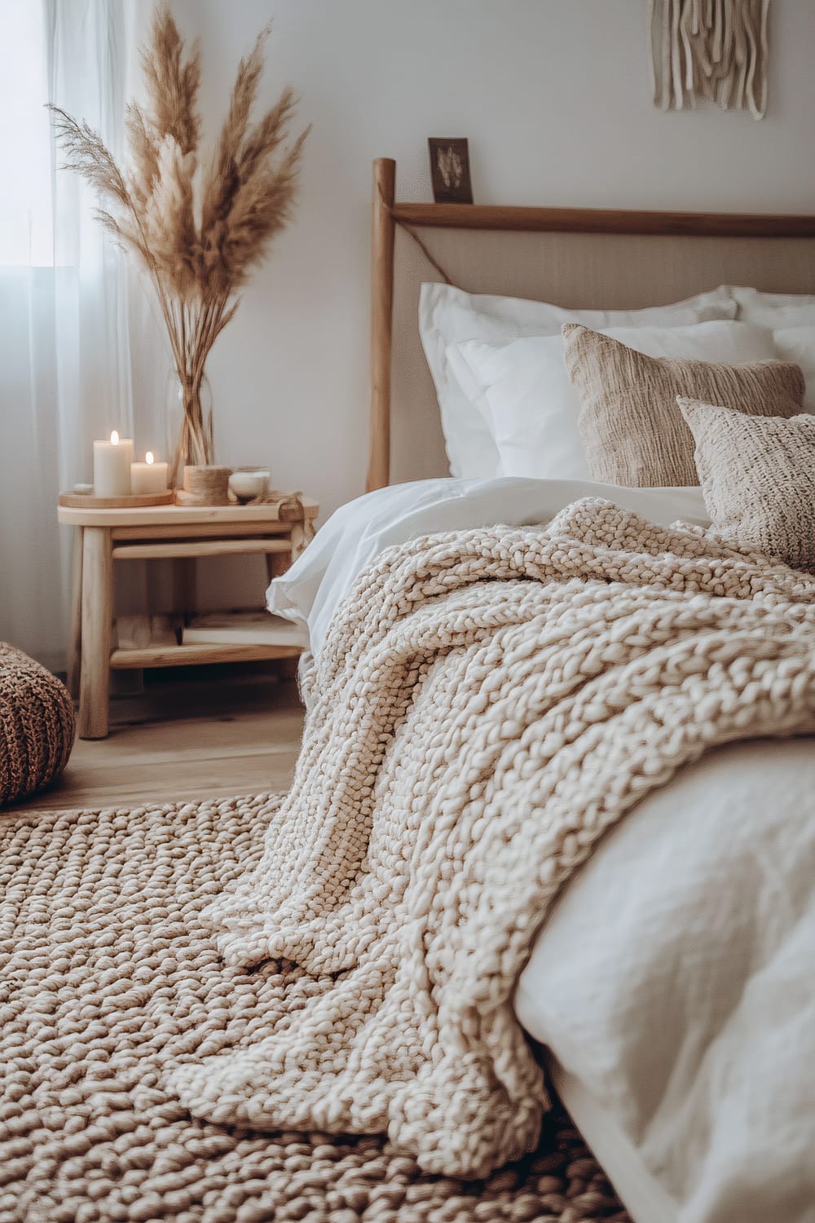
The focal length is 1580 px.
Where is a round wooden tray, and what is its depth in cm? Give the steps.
Position in the image: (115, 501)
Opposite edges: (60, 501), (174, 499)
Apparent size = √((174 − 60)² + (501 − 499)²) = 114 px
True size ≈ 24.3 cm
Distance = focal length × true size / apparent size = 1580 × 24.3 / 114 = 336.8 cm
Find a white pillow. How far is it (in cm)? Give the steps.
Position in the image: (550, 391)
Opposite edges: (479, 411), (768, 330)
Apparent size = √((768 − 479)² + (411 − 330)²) = 300 px
True size ≈ 62.4 cm
Distance = focal length × true size / apparent size = 1580 × 62.4 / 300 = 328.6 cm
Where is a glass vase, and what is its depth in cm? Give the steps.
Position in the image: (188, 426)
Opposite edges: (181, 487), (190, 383)
Apparent size = √((190 − 181)² + (487 − 383)²) = 104 px
True size ≈ 23.7 cm
Distance = focal length × true size / apparent size = 1580 × 23.7 / 104 = 360.1 cm
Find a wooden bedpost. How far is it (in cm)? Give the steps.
Position in the image: (381, 323)
Opposite edges: (378, 487), (383, 156)
Apparent size = √((383 − 378)² + (487 − 156)²) = 331 px
True size ≈ 76.0 cm
Distance = focal length × true size / apparent size = 1580 × 76.0 / 331 = 362.8 cm
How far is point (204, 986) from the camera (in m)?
2.386
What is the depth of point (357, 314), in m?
3.788
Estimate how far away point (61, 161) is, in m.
3.468
